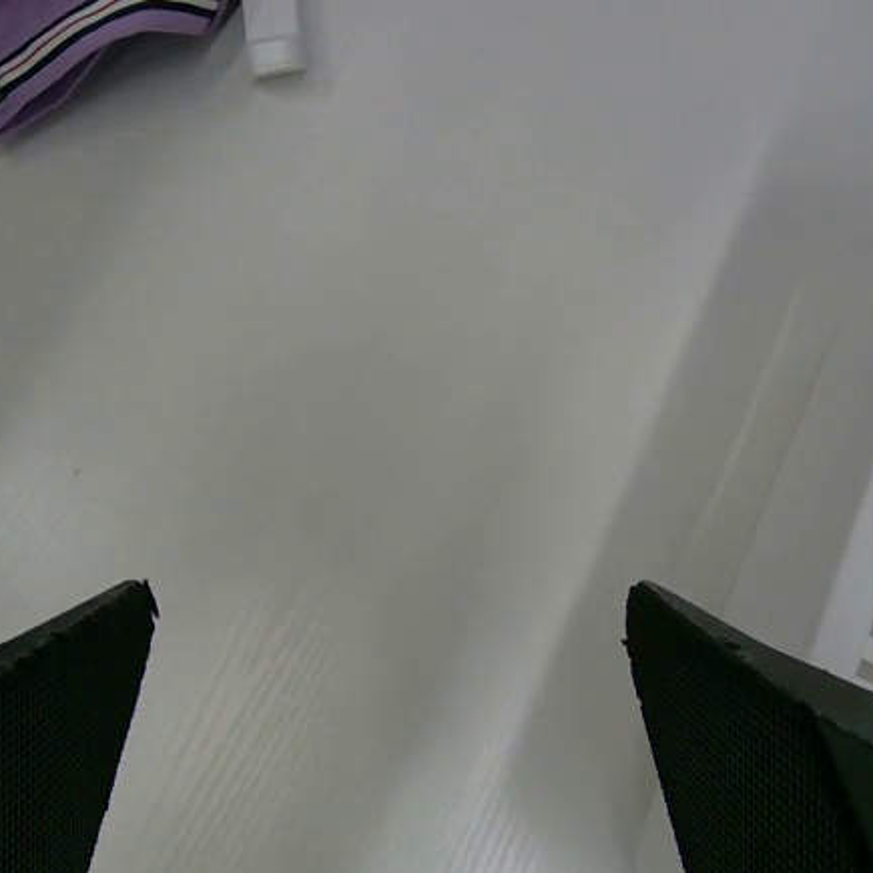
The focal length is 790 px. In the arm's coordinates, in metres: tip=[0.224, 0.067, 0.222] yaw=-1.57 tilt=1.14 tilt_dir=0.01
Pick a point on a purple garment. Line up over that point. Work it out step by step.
Purple garment: pixel (39, 45)
Spot straight below the gripper: (396, 660)
Error right in the image ≈ -0.179 m
Error up in the image ≈ 0.294 m
Image right, in the arm's axes = (cos(yaw), sin(yaw)) = (cos(-1.57), sin(-1.57)) = (0.001, -1.000)
Image up, in the arm's axes = (-sin(yaw), cos(yaw)) = (1.000, 0.001)
Move = error right * image right + error up * image up = -0.179 * (0.001, -1.000) + 0.294 * (1.000, 0.001) = (0.294, 0.179) m
New position = tip + move = (0.224, 0.067) + (0.294, 0.179) = (0.518, 0.246) m
Length of the move = sqrt(0.294^2 + 0.179^2) = 0.344 m
Lined up already (within 0.02 m)? 0.344 >= 0.02, so no
